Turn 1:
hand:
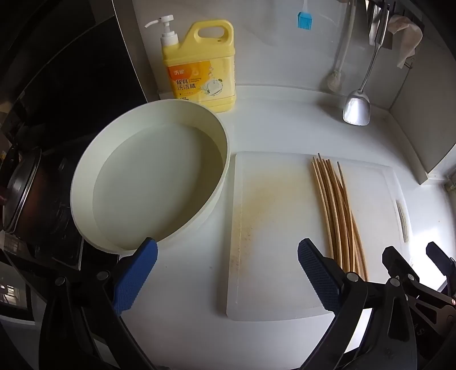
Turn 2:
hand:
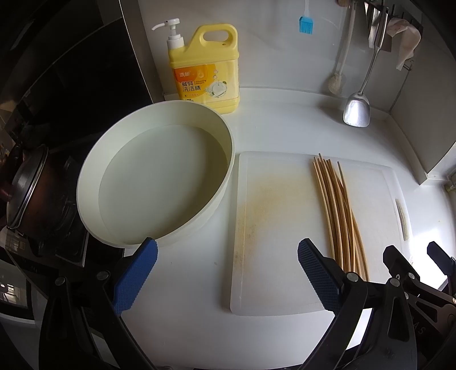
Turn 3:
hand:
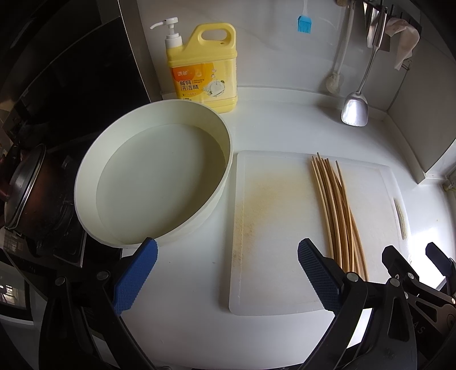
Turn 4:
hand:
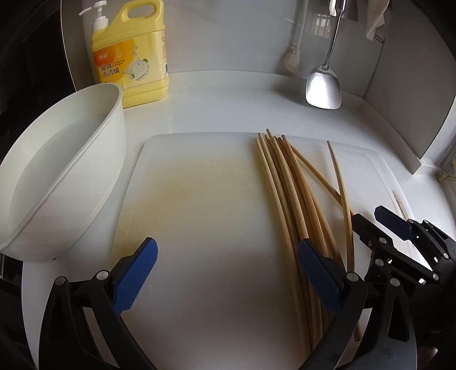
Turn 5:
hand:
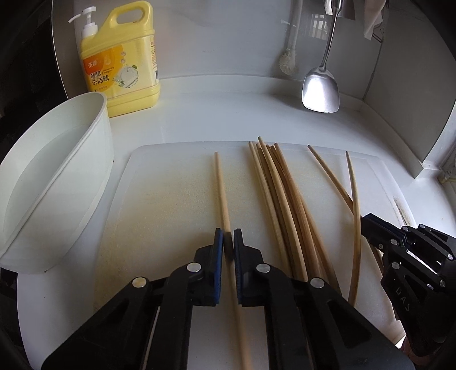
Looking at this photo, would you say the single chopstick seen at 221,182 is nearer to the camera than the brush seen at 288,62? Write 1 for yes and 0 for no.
1
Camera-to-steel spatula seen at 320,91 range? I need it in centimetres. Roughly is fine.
Approx. 27 centimetres.
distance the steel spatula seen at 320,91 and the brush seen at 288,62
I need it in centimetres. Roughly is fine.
Approx. 9 centimetres.
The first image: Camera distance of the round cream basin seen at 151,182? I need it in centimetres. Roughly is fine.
Approx. 28 centimetres.
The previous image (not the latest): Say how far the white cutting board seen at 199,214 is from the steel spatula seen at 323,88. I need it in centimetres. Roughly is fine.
Approx. 35 centimetres.
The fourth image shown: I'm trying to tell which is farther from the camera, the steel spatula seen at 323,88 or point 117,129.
The steel spatula seen at 323,88.
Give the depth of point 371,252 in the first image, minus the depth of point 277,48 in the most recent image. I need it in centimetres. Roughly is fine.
-6 centimetres.
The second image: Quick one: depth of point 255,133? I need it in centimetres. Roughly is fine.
Approx. 36 centimetres.
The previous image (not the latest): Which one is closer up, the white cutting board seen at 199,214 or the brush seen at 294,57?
The white cutting board.
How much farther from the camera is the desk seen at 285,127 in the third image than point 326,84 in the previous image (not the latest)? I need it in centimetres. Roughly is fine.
9 centimetres.
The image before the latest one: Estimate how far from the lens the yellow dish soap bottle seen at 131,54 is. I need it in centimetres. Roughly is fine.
Approx. 19 centimetres.
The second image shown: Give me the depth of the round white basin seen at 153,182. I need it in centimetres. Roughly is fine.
Approx. 29 centimetres.
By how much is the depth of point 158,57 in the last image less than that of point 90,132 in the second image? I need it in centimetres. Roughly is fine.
14 centimetres.
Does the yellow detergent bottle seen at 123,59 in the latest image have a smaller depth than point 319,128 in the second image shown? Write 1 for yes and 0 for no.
1
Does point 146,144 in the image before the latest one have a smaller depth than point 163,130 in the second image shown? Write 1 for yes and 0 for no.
1
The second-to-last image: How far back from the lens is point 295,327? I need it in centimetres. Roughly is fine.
Approx. 9 centimetres.
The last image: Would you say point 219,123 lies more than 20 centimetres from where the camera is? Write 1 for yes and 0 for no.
1
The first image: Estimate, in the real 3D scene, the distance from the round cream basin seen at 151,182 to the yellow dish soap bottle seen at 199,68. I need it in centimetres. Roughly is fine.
Approx. 23 centimetres.
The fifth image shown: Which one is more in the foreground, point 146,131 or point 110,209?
Point 110,209.
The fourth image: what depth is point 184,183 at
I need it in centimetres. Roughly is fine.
Approx. 16 centimetres.
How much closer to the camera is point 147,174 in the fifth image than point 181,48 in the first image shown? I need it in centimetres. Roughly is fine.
6 centimetres.
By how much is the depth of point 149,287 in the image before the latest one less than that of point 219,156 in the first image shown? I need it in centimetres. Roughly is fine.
19 centimetres.
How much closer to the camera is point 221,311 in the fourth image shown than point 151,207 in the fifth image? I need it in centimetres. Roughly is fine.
4 centimetres.
